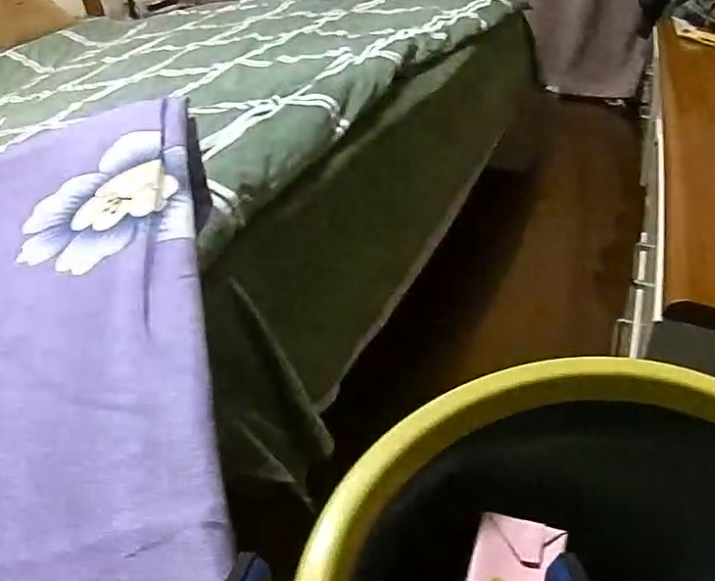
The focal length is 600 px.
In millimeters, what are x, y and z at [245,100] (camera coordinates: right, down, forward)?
(-188, -325, 971)

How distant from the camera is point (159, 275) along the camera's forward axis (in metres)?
0.245

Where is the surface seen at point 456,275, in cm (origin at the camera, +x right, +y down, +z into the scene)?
(25.4, -4.1, 154.6)

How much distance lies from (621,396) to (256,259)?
531 millimetres

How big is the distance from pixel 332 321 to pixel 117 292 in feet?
2.073

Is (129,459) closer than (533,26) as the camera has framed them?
Yes

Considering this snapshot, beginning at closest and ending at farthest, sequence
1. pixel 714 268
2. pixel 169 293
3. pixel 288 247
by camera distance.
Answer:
pixel 169 293 < pixel 714 268 < pixel 288 247

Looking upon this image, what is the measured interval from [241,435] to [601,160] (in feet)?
6.171

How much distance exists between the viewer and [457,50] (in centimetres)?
133.9

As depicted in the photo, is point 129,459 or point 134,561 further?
point 129,459

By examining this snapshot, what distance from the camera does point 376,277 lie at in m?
0.988

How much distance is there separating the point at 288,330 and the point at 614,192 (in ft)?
4.949

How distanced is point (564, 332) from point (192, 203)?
3.884 ft

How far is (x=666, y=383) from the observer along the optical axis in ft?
0.749

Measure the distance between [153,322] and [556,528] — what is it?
193mm

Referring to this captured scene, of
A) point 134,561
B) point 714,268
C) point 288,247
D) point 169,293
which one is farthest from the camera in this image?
point 288,247

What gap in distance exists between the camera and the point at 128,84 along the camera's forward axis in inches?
53.31

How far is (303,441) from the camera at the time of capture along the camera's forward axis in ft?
2.463

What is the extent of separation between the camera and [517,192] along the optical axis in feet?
6.265

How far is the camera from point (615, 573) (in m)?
0.257

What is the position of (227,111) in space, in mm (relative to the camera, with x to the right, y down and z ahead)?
(-209, -295, 933)

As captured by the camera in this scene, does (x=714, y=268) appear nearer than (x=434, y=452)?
No

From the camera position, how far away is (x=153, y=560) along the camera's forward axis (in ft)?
0.440
